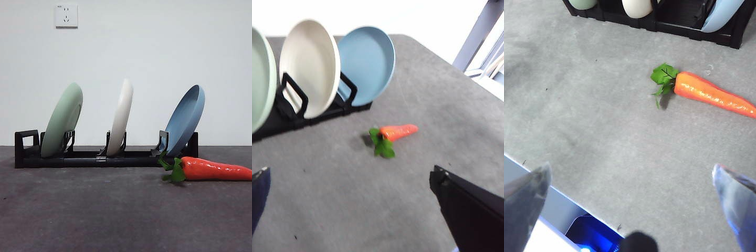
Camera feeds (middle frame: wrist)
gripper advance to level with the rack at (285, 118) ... 15.3 inches
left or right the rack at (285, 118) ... Left
